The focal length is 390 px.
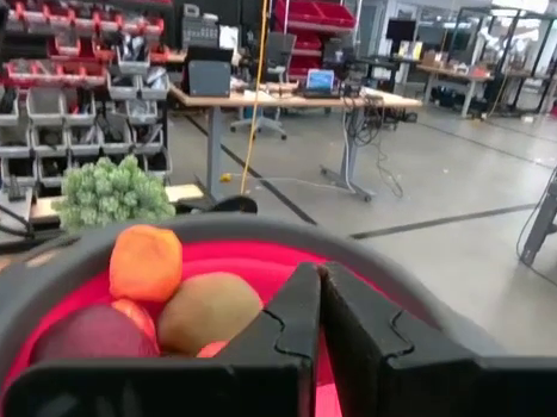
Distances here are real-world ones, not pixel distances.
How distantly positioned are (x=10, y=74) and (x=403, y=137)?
4.332 metres

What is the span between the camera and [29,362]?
148mm

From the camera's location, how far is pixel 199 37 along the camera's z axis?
439.2 centimetres

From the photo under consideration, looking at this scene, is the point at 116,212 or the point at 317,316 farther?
the point at 116,212

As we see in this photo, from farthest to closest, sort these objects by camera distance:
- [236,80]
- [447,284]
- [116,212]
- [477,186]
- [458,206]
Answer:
1. [477,186]
2. [458,206]
3. [236,80]
4. [447,284]
5. [116,212]

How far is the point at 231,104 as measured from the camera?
2155 millimetres

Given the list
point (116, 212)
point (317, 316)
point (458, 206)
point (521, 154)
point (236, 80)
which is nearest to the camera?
point (317, 316)

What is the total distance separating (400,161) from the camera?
4.100m

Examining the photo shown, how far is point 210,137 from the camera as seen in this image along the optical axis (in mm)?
2674

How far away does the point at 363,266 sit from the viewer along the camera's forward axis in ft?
0.761

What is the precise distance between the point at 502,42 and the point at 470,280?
529.8 cm

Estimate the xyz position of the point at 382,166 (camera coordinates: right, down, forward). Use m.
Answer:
(1.046, -0.425, 3.885)

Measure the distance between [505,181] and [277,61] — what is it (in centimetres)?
273.2

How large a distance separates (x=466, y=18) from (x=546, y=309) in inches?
211.99

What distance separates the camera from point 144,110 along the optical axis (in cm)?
207.0

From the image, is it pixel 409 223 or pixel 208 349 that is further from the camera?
pixel 409 223

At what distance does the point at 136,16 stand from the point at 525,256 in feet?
8.728

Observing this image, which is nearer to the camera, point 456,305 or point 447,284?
point 456,305

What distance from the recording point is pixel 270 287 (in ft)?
0.825

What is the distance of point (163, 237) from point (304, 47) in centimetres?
518.1

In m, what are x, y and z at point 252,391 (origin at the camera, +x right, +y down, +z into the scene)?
(-0.002, 0.017, 0.035)

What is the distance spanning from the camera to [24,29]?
180.3 cm

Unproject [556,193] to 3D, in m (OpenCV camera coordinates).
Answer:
(1.609, -0.086, 2.206)
